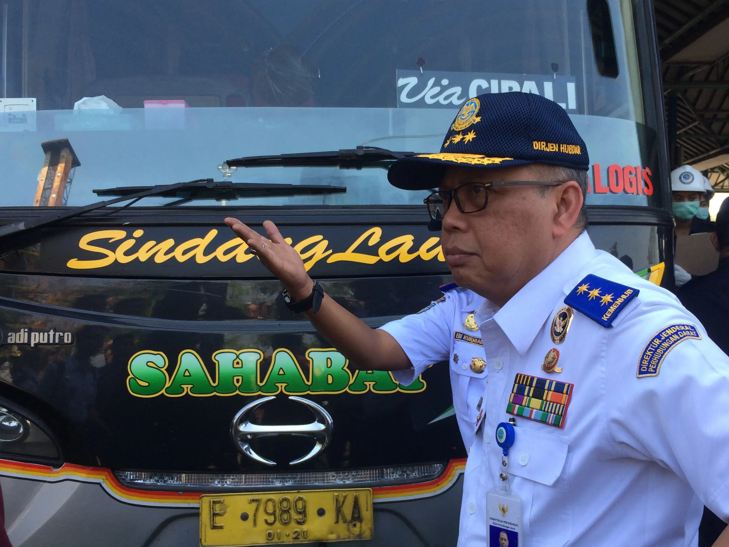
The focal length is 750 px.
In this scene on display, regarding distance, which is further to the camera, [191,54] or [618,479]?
[191,54]

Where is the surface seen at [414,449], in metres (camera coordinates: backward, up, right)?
(-2.33, -0.55, 0.16)

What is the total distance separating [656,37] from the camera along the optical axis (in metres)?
3.01

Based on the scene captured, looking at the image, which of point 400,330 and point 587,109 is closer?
point 400,330

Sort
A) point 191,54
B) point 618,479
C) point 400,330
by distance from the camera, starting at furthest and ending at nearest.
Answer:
point 191,54
point 400,330
point 618,479

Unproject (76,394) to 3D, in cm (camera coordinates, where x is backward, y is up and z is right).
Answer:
(-226, -36, -86)

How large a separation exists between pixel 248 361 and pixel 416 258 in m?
0.62

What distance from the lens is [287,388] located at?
7.38 feet

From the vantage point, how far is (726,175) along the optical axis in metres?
23.4

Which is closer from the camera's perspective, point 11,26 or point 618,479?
point 618,479

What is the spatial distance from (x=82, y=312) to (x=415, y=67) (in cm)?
136

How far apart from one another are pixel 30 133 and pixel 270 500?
1.42 m

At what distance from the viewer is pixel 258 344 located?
227cm

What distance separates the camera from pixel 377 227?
2.38 meters

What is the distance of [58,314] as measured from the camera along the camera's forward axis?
2278 mm

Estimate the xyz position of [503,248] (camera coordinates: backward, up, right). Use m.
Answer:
(-1.50, 0.05, 0.28)

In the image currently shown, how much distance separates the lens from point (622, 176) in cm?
268

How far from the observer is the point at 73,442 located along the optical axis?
228 cm

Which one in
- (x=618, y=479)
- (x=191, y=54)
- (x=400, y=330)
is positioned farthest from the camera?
(x=191, y=54)

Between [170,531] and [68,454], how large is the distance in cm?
39

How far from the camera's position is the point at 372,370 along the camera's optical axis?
2140 millimetres

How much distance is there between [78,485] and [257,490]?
1.76ft

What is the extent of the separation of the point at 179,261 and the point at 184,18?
87cm
